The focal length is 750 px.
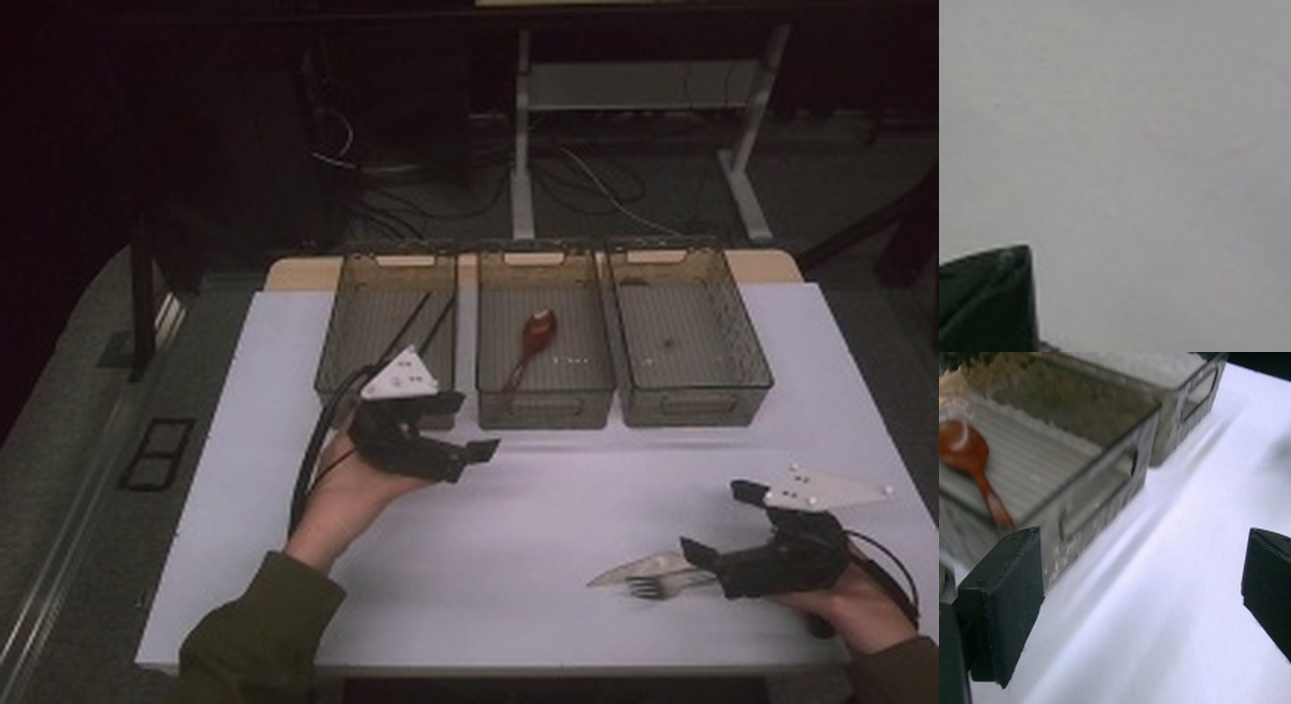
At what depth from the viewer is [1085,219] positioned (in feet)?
0.58

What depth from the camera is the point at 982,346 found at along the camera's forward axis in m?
0.08

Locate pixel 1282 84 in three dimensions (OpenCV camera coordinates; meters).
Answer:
(0.043, -0.024, 0.191)

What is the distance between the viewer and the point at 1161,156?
18.4 centimetres

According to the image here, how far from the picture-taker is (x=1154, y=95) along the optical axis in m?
0.20

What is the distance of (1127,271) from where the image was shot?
0.16 meters

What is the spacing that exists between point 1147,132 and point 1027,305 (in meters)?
0.11

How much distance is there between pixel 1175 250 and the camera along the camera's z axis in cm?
16.4

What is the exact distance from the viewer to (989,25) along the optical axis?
0.24m

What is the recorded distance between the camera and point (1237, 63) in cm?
20.1

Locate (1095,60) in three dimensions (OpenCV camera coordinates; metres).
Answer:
(-0.004, -0.032, 0.217)

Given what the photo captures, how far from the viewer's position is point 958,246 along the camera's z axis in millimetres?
183

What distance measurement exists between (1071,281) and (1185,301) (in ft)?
0.09

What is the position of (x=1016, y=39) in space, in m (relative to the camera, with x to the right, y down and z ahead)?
(-0.026, -0.039, 0.233)
